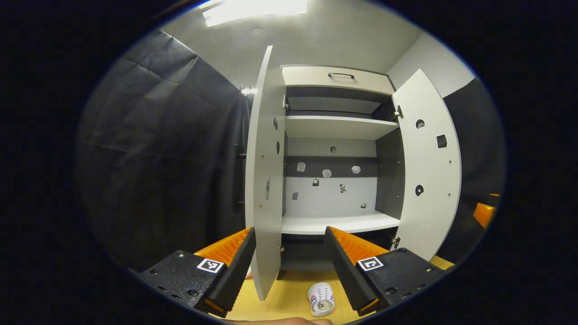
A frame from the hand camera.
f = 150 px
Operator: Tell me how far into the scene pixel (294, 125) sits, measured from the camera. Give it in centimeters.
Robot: 61.4
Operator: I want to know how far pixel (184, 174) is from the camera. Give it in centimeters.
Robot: 57.5
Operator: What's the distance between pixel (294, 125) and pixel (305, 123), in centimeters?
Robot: 5.6
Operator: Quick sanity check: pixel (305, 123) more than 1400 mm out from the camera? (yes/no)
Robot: no
